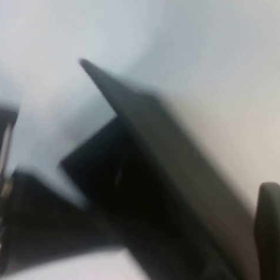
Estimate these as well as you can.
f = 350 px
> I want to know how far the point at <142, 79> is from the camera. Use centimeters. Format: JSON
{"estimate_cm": 23.5}
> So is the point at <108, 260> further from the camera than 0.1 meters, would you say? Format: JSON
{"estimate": true}
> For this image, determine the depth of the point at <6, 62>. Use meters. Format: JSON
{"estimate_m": 0.282}
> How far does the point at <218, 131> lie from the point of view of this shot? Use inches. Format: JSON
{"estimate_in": 8.8}
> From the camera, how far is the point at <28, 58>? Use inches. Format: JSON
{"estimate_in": 10.7}
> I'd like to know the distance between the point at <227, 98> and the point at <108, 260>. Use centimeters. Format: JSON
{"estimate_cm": 12.8}
